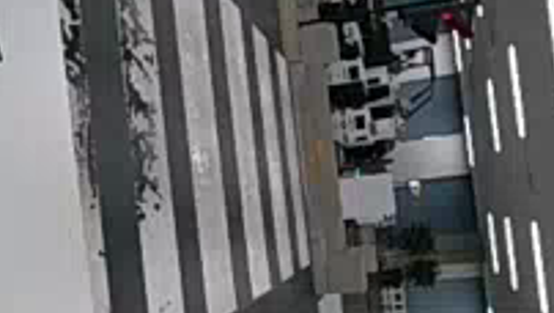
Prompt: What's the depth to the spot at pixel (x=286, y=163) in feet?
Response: That's 19.5 feet.

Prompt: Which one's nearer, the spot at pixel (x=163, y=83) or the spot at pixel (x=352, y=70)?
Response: The nearer one is the spot at pixel (x=163, y=83).

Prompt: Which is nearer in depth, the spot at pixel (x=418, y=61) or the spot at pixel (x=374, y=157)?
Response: The spot at pixel (x=374, y=157) is nearer.

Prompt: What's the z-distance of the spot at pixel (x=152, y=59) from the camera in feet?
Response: 9.6 feet or so.

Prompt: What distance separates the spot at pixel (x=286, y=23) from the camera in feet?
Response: 21.8 feet.

